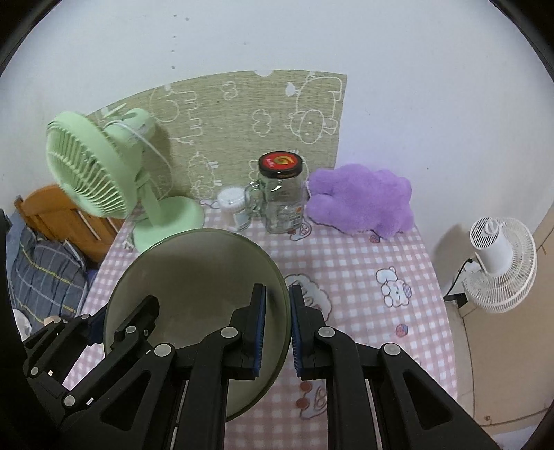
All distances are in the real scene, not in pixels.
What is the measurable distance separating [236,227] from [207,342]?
345 mm

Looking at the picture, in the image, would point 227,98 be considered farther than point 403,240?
No

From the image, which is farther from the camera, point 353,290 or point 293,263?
point 293,263

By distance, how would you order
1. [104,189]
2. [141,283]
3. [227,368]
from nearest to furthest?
[227,368]
[141,283]
[104,189]

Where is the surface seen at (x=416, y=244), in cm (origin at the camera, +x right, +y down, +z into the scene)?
(29.8, 1.6, 38.0)

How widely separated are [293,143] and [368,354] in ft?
1.26

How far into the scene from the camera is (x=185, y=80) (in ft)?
0.92

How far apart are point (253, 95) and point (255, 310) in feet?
1.17

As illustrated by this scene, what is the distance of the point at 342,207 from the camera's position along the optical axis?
375 mm

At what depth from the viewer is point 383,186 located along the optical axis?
13.85 inches

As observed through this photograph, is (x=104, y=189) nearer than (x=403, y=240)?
Yes

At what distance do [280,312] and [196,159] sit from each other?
0.41 m

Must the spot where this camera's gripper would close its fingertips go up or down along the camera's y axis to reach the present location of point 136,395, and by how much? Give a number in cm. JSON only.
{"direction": "down", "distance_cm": 1.9}

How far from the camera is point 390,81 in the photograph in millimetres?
259

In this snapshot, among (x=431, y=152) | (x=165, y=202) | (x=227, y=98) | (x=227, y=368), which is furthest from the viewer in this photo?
(x=165, y=202)

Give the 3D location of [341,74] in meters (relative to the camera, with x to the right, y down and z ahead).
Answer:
(0.111, -0.272, 0.267)

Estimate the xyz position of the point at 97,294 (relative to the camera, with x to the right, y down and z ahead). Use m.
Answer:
(-0.367, 0.118, 0.313)

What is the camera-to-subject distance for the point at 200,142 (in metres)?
0.38

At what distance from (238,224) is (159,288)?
0.26 metres

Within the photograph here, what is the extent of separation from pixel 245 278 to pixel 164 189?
0.44 meters

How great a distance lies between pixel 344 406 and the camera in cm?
4.3

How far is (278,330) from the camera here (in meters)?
0.10

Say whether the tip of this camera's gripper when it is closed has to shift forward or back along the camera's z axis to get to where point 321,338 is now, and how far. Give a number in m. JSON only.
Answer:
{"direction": "back", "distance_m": 0.055}

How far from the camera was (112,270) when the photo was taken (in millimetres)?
354

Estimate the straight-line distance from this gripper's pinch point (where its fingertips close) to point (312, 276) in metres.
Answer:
0.23

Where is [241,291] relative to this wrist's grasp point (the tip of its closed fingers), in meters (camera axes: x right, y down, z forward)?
(-0.026, 0.003, 0.021)

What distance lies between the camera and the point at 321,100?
0.31 m
